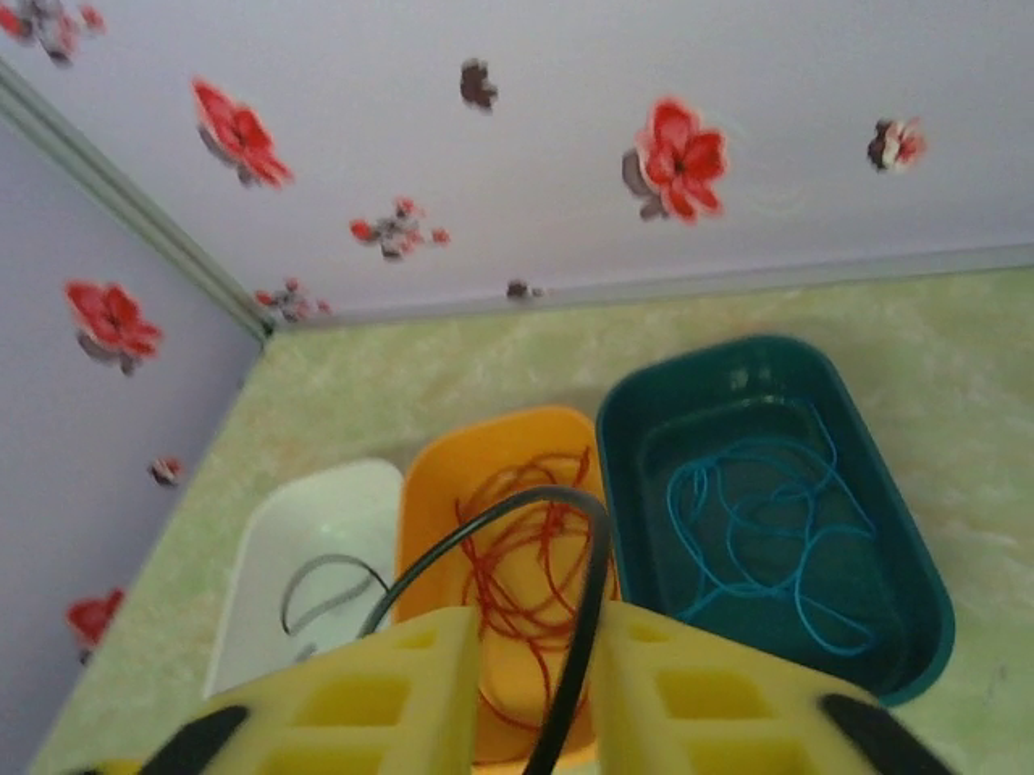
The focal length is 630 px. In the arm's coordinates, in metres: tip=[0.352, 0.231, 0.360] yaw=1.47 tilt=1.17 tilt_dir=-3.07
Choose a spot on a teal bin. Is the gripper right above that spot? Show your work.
Teal bin: pixel (766, 532)
Going straight down, the gripper lands: below the image
Error right in the image ~ 0.030 m
Error up in the image ~ 0.166 m
Image right, in the arm's axes = (cos(yaw), sin(yaw)) = (cos(1.47), sin(1.47)) = (0.101, 0.995)
Image up, in the arm's axes = (-sin(yaw), cos(yaw)) = (-0.995, 0.101)
Move = error right * image right + error up * image up = 0.030 * (0.101, 0.995) + 0.166 * (-0.995, 0.101) = (-0.162, 0.047) m
Goal = tip + move = (0.352, 0.231) + (-0.162, 0.047) = (0.190, 0.278) m
Length of the move = sqrt((-0.162)**2 + 0.047**2) = 0.169 m
Lined up (within 0.02 m)? 0.169 >= 0.02, so no
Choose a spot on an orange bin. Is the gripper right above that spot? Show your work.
Orange bin: pixel (464, 459)
Going straight down, the gripper lands: below the image
Error right in the image ~ -0.181 m
Error up in the image ~ 0.260 m
Image right, in the arm's axes = (cos(yaw), sin(yaw)) = (cos(1.47), sin(1.47)) = (0.101, 0.995)
Image up, in the arm's axes = (-sin(yaw), cos(yaw)) = (-0.995, 0.101)
Move = error right * image right + error up * image up = -0.181 * (0.101, 0.995) + 0.260 * (-0.995, 0.101) = (-0.277, -0.154) m
Goal = tip + move = (0.352, 0.231) + (-0.277, -0.154) = (0.075, 0.077) m
Length of the move = sqrt((-0.277)**2 + (-0.154)**2) = 0.317 m
Lined up (within 0.02 m)? 0.317 >= 0.02, so no
